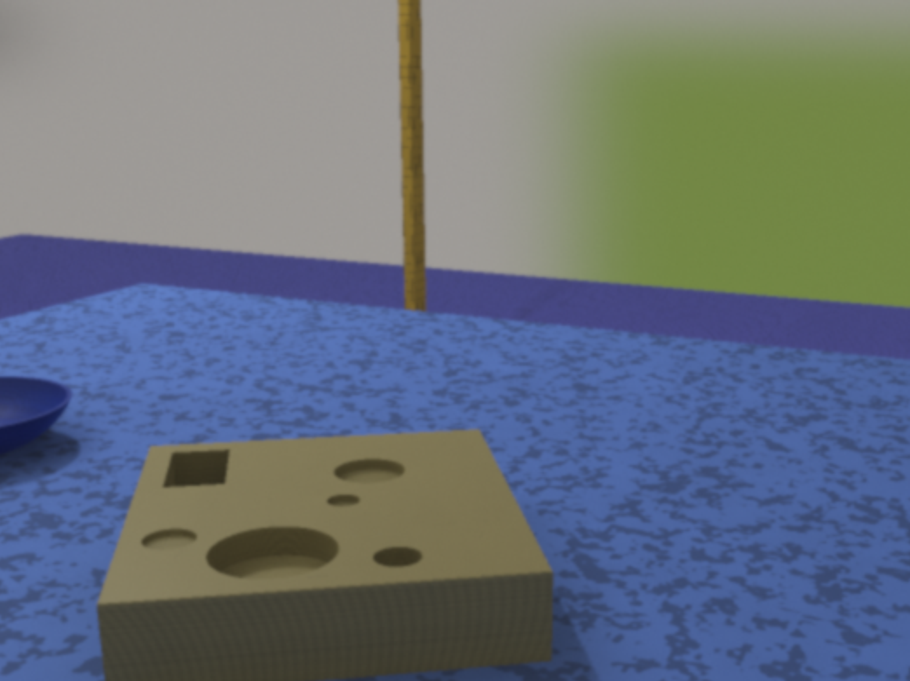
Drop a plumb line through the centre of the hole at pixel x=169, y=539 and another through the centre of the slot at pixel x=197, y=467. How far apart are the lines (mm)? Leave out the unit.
91
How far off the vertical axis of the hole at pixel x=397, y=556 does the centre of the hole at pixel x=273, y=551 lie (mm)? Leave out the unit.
52
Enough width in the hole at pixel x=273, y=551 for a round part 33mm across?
yes
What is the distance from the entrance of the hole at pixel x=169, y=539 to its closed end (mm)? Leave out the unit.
3
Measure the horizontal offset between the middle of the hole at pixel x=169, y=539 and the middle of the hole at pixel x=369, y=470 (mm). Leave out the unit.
115
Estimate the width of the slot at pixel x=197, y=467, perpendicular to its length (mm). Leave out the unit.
29
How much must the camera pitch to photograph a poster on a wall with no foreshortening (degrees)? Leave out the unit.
13
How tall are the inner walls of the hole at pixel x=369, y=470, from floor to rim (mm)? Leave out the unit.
6
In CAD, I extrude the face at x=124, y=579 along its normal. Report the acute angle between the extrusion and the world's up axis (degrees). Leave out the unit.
0
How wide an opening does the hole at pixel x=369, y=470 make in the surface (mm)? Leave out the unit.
35
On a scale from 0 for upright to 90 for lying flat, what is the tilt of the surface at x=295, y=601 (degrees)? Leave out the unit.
0
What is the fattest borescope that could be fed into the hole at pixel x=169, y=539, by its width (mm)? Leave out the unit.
23
